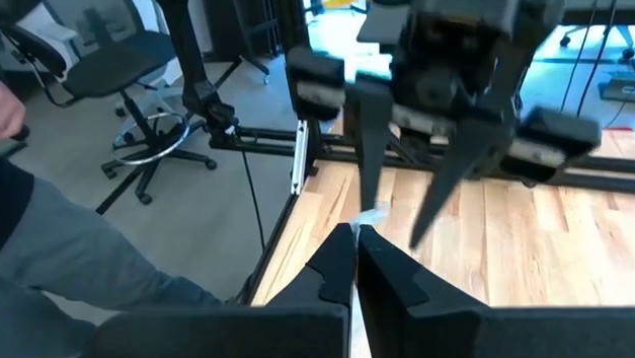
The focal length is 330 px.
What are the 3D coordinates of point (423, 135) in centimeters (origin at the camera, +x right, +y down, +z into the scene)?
(7.2, -2.9, 22.0)

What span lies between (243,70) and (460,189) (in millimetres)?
2438

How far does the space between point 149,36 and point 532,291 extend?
231.8cm

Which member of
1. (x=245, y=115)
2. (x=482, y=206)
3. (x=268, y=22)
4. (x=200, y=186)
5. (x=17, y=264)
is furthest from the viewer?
(x=268, y=22)

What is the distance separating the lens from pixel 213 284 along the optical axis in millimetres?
1391

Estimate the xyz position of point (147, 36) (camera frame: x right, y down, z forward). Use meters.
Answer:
(-1.051, -0.882, 2.037)

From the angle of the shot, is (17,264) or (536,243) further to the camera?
(17,264)

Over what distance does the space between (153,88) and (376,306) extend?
186.3 cm

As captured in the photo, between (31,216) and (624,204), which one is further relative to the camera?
(31,216)

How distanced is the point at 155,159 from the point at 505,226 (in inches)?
70.92

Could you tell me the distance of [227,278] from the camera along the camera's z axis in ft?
4.596

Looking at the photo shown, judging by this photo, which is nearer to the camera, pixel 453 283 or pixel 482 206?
pixel 453 283

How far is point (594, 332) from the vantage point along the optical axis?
0.035m

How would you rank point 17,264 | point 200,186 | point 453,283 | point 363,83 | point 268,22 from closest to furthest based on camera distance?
point 363,83, point 453,283, point 17,264, point 200,186, point 268,22

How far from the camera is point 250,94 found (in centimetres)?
242.2

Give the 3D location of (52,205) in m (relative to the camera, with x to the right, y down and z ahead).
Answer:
(-0.605, 0.060, 0.752)

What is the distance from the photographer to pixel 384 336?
0.071 m

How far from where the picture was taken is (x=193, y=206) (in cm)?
172.3

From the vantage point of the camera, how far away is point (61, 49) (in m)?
1.699

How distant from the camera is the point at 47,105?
273.2cm

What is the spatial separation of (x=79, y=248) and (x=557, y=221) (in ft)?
3.325

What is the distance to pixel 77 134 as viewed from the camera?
235.9cm

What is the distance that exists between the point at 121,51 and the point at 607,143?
83.94 inches
